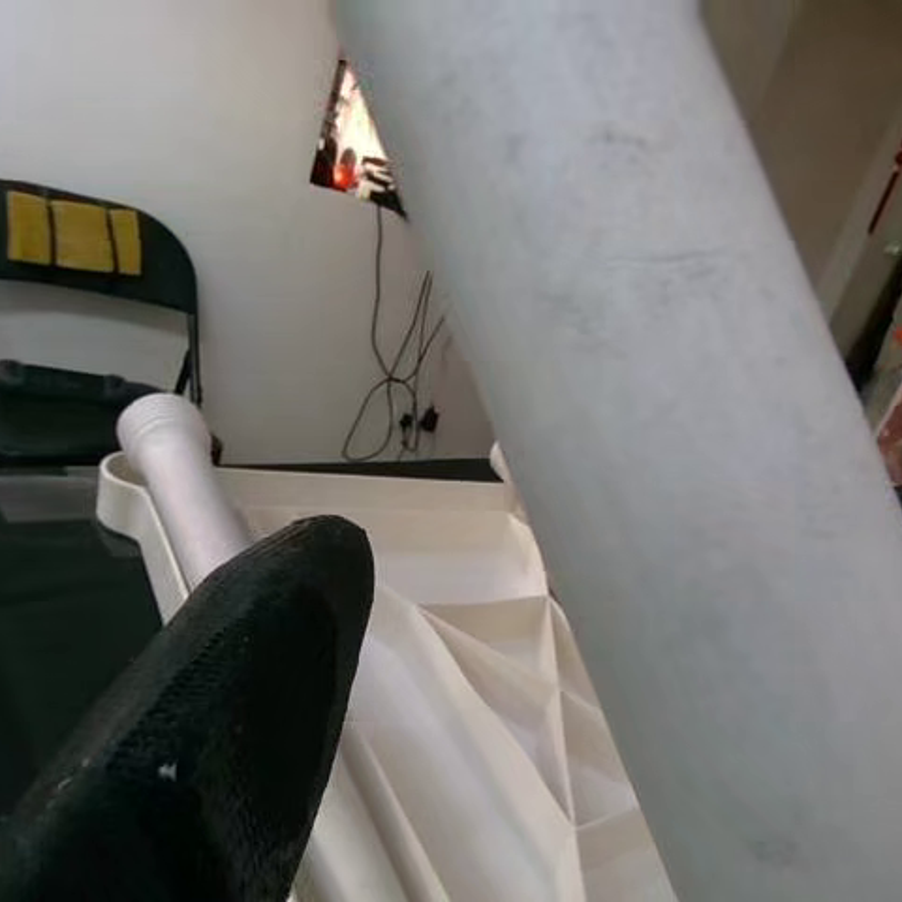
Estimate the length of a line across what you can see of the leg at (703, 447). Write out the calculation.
Real span ≈ 3.2 cm
Edge pixels: (531, 517), (852, 388)
Apparent span = √((852 - 531)² + (517 - 388)²) = 346 px
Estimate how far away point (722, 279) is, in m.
0.062
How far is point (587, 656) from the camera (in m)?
0.072
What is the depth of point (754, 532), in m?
0.060
